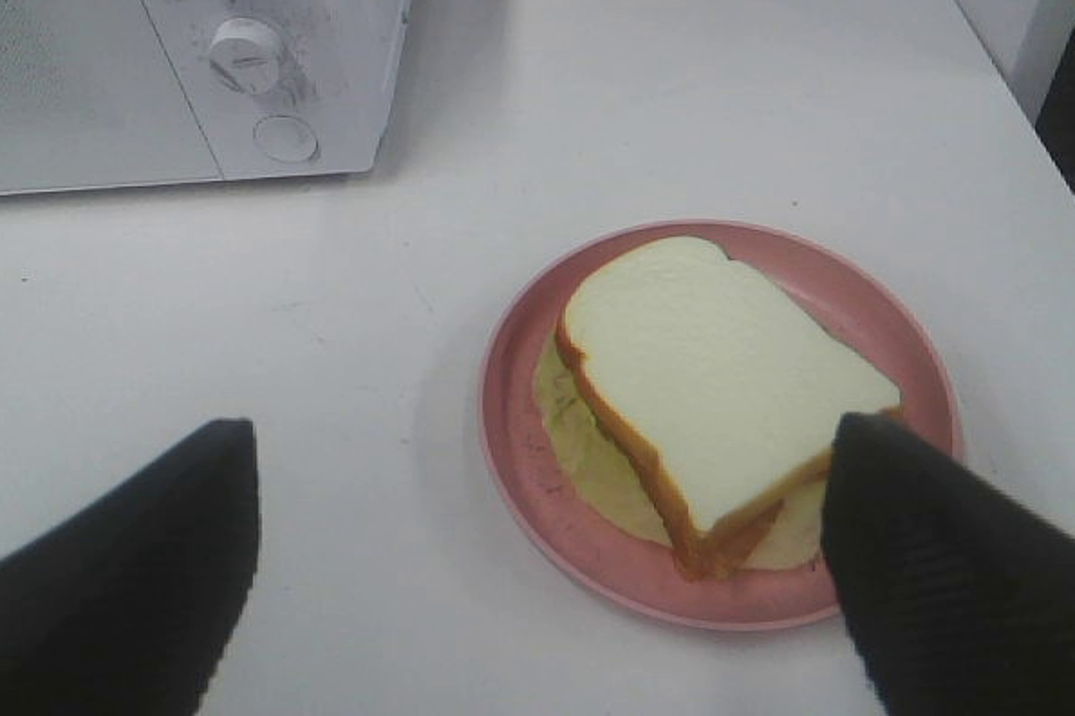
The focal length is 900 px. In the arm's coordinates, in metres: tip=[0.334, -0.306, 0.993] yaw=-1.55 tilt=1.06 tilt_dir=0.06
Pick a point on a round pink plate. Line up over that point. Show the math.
Round pink plate: at (868, 310)
Spot straight below the gripper: below the picture
Offset right in the picture ~ 0.148 m
Offset up in the picture ~ 0.199 m
Picture right, in the arm's axes = (cos(yaw), sin(yaw)) = (cos(-1.55), sin(-1.55)) = (0.021, -1.000)
Picture up, in the arm's axes = (-sin(yaw), cos(yaw)) = (1.000, 0.021)
Move = offset right * picture right + offset up * picture up = 0.148 * (0.021, -1.000) + 0.199 * (1.000, 0.021) = (0.202, -0.144) m
New position = tip + move = (0.334, -0.306) + (0.202, -0.144) = (0.536, -0.450) m
Length of the move = sqrt(0.202**2 + (-0.144)**2) = 0.248 m
Lined up before the move (within 0.02 m)? 0.248 >= 0.02, so no
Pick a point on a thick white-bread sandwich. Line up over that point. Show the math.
Thick white-bread sandwich: at (723, 373)
Spot straight below the gripper: below the picture
Offset right in the picture ~ 0.068 m
Offset up in the picture ~ 0.149 m
Picture right, in the arm's axes = (cos(yaw), sin(yaw)) = (cos(-1.55), sin(-1.55)) = (0.021, -1.000)
Picture up, in the arm's axes = (-sin(yaw), cos(yaw)) = (1.000, 0.021)
Move = offset right * picture right + offset up * picture up = 0.068 * (0.021, -1.000) + 0.149 * (1.000, 0.021) = (0.150, -0.065) m
New position = tip + move = (0.334, -0.306) + (0.150, -0.065) = (0.484, -0.371) m
Length of the move = sqrt(0.150**2 + (-0.065)**2) = 0.163 m
Lined up before the move (within 0.02 m)? 0.163 >= 0.02, so no
